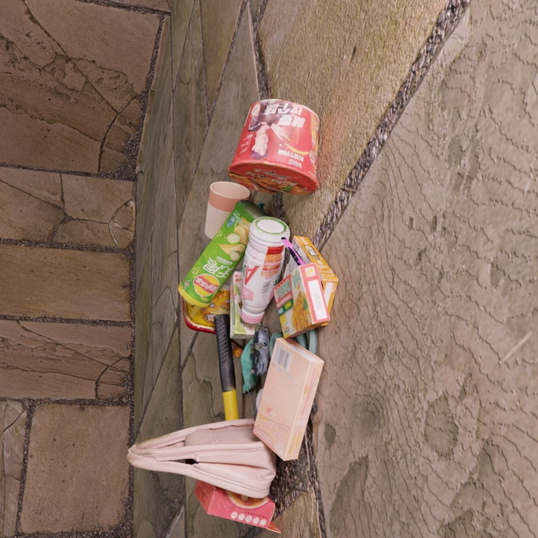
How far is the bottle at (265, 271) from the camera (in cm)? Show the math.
Edges: (272, 217), (250, 325)
Actual size across the line of sight: about 19.1 cm
Apparent size = sqrt((272 - 250)^2 + (325 - 217)^2) = 110 px
Focal length: about 690 px
Depth = focal length * actual size / apparent size = 690 * 19.1 / 110 = 119.8 cm
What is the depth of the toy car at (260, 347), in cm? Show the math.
Edges: (261, 325), (260, 376)
Actual size across the line of sight: about 9.0 cm
Apparent size = sqrt((261 - 260)^2 + (376 - 325)^2) = 51 px
Depth = focal length * actual size / apparent size = 690 * 9.0 / 51 = 121.8 cm
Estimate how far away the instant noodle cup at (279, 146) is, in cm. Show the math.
Edges: (273, 99), (273, 193)
Actual size across the line of sight: about 14.2 cm
Apparent size = 193 - 99 = 94 px
Depth = focal length * actual size / apparent size = 690 * 14.2 / 94 = 104.2 cm
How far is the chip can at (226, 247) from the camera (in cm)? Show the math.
Edges: (257, 205), (188, 302)
Actual size across the line of sight: about 22.4 cm
Apparent size = sqrt((257 - 188)^2 + (302 - 205)^2) = 119 px
Depth = focal length * actual size / apparent size = 690 * 22.4 / 119 = 129.9 cm
